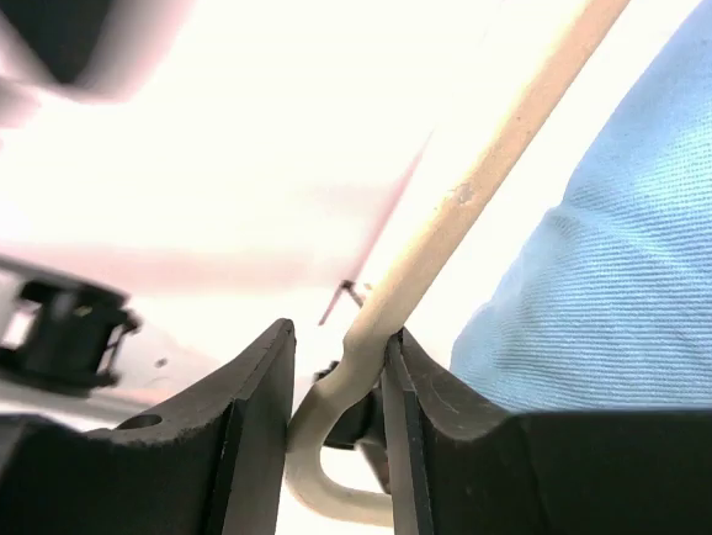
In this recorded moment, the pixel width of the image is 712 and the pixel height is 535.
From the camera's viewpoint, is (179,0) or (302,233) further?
(302,233)

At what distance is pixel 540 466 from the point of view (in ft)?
0.102

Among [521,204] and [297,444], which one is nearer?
[297,444]

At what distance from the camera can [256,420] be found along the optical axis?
0.085 metres

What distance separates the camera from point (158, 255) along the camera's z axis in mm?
722

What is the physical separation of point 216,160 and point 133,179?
0.115 m

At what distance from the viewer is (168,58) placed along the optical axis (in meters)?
0.630

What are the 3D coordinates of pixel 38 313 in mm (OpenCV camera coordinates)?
(-253, 37, 384)

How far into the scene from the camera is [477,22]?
0.727 metres

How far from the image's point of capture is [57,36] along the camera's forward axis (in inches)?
4.54

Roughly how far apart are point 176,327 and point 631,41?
71.1 centimetres

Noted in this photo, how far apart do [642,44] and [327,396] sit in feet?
1.706

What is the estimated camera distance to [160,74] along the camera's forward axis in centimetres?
63.5

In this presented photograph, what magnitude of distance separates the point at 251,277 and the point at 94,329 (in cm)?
39.2

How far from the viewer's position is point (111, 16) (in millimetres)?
113

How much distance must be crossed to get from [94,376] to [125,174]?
0.369 meters

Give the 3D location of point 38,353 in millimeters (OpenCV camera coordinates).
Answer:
(-244, 66, 371)

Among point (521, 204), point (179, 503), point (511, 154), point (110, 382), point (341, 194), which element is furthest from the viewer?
point (341, 194)

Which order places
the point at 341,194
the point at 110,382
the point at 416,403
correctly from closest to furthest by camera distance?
the point at 416,403, the point at 110,382, the point at 341,194

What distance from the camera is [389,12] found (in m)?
0.687

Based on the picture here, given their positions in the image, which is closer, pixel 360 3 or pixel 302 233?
pixel 360 3

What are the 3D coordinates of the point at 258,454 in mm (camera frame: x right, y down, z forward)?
(-17, 32, 85)

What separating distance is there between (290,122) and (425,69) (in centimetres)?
22.1
